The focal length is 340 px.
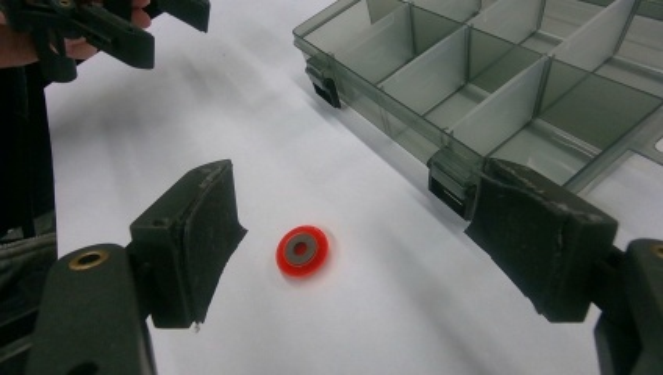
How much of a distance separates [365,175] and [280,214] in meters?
0.055

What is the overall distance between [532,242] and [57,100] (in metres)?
0.489

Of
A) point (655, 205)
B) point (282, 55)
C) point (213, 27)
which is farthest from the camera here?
point (213, 27)

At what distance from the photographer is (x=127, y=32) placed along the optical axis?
192 mm

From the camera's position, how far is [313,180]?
20.9cm

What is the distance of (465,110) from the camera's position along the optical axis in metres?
0.206

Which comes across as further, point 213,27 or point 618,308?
point 213,27

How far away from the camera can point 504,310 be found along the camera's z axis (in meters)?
0.139

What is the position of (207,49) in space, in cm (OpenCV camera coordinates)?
(-12.8, -14.3, 35.1)

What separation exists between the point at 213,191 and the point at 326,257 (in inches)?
4.11

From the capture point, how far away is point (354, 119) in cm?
22.8

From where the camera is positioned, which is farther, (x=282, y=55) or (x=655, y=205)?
(x=282, y=55)

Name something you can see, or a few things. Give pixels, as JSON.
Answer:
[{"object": "red ring", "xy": [302, 252]}]

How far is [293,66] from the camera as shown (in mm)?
286

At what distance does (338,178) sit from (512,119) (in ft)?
0.321

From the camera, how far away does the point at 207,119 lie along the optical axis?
281mm

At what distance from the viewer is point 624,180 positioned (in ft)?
0.508

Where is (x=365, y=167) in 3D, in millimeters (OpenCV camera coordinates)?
(20, -11, 203)
